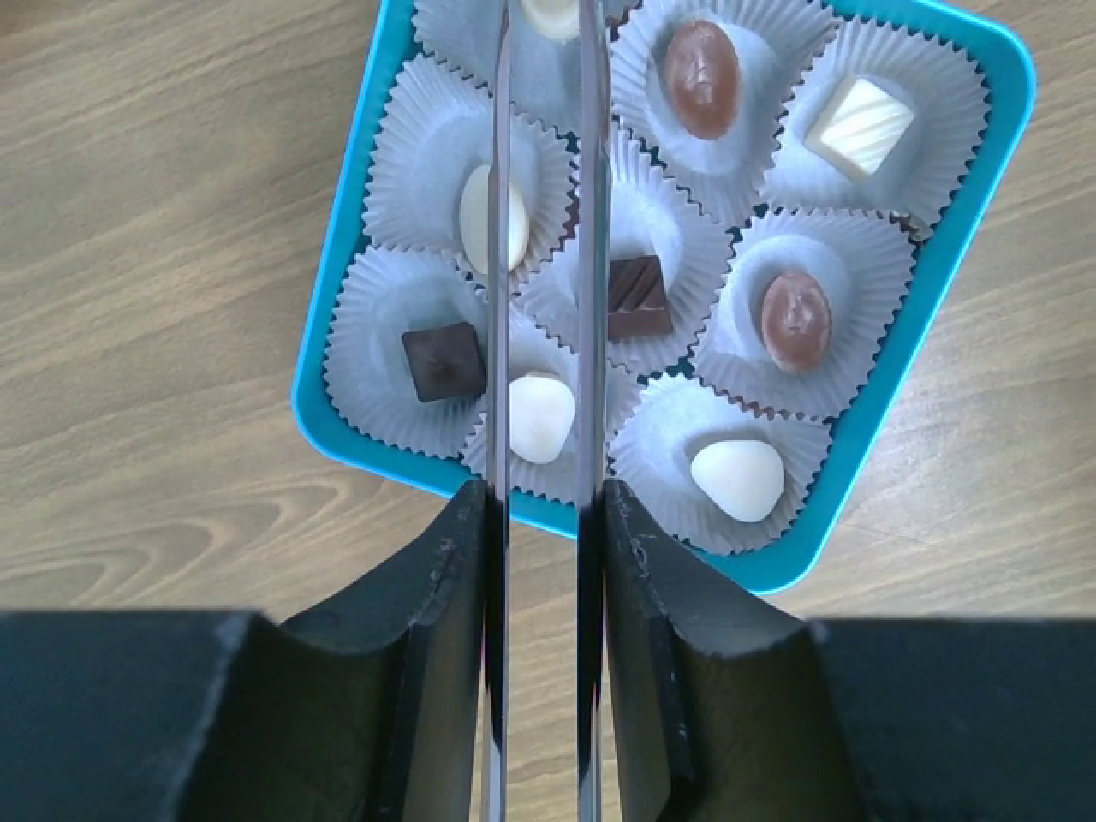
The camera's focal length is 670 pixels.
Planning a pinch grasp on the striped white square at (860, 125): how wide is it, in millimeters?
26
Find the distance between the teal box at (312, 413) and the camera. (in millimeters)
227
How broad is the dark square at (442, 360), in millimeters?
28
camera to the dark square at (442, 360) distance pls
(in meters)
0.249
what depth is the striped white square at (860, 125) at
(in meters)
0.221
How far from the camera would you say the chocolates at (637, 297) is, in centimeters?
23.3
